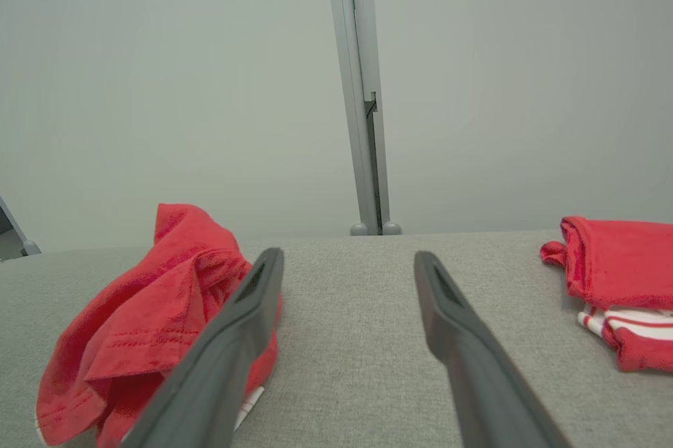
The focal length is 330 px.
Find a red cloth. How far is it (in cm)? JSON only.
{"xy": [126, 340], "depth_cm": 14.6}
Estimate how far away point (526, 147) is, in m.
0.576
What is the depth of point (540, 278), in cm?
29.3
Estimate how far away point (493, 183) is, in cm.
61.8
